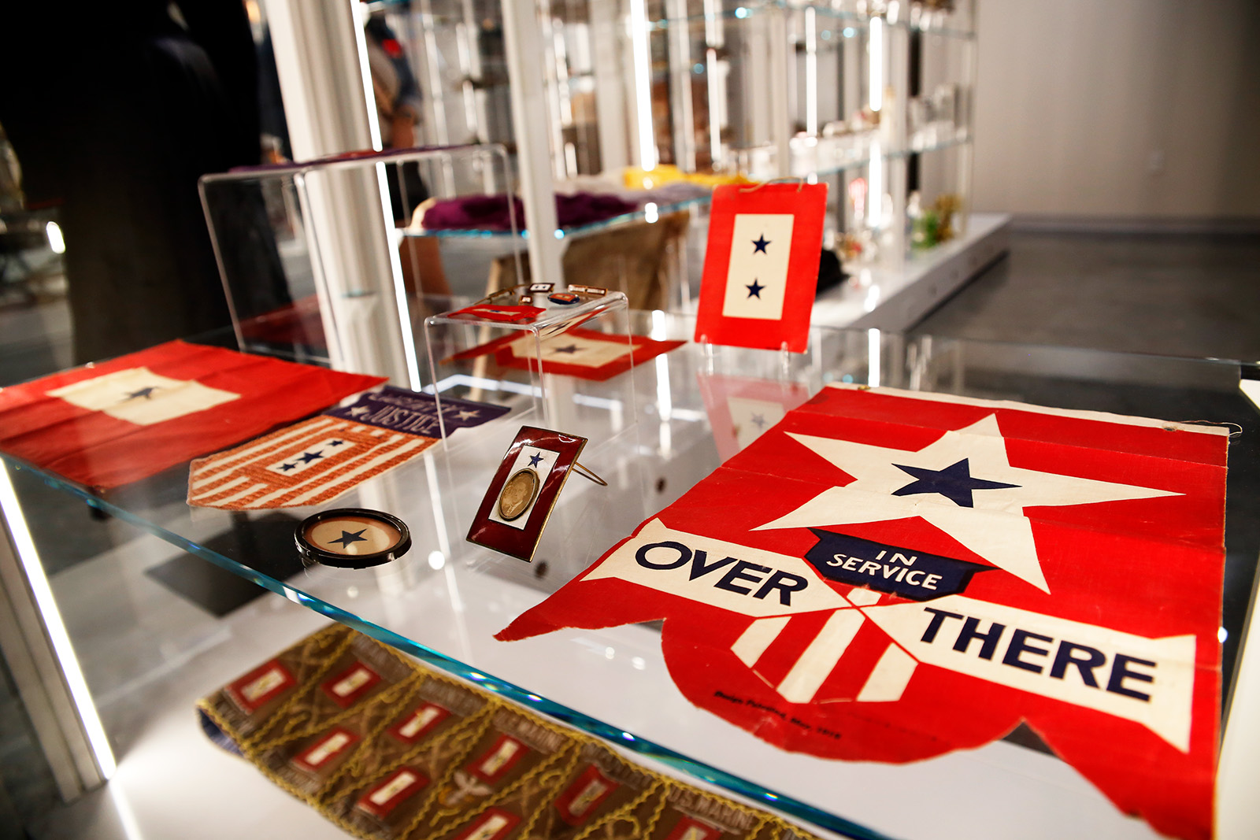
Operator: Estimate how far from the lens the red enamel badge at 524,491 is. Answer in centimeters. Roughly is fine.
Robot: 51 centimeters.
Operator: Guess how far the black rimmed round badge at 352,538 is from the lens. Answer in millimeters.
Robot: 530 millimeters.
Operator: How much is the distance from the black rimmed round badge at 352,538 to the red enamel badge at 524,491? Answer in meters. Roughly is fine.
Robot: 0.10 meters.
